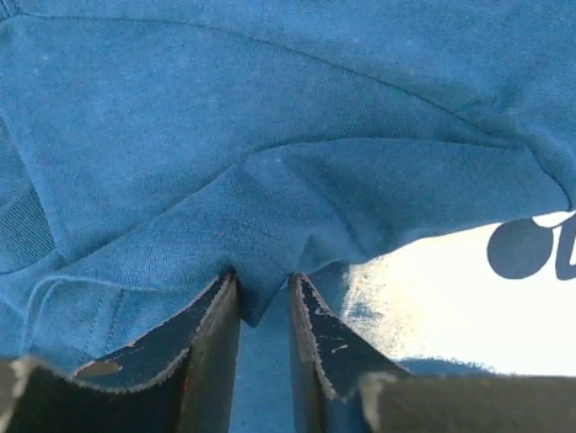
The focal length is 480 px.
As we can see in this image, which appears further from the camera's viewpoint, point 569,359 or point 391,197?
point 569,359

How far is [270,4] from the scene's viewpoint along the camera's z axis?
0.507 ft

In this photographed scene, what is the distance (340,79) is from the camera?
0.16m

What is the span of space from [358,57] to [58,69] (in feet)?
0.32

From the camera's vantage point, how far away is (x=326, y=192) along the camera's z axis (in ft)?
0.52

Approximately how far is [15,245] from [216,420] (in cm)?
10.0

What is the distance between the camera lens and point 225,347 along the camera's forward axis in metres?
0.13

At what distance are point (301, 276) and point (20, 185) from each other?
0.10 m

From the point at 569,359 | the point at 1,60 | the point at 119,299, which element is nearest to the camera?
the point at 1,60

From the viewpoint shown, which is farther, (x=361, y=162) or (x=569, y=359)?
(x=569, y=359)

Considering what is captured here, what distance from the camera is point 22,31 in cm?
14.8

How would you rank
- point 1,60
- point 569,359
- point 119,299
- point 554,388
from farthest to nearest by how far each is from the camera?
1. point 569,359
2. point 119,299
3. point 1,60
4. point 554,388

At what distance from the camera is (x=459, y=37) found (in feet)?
0.52

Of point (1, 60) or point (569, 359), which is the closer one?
point (1, 60)

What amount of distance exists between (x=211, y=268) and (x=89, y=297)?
0.168 feet

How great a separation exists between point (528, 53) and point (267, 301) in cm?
12.0

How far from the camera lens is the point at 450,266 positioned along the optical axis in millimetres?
181

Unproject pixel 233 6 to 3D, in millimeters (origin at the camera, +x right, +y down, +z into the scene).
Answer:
(-17, -67, 153)

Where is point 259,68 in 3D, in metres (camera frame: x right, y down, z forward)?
(-0.009, -0.049, 0.159)

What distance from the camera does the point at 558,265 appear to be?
18.4 cm

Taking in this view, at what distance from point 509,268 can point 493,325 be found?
0.02 meters

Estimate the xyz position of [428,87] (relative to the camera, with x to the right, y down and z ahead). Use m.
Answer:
(0.046, -0.042, 0.160)

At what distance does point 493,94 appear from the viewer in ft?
0.53
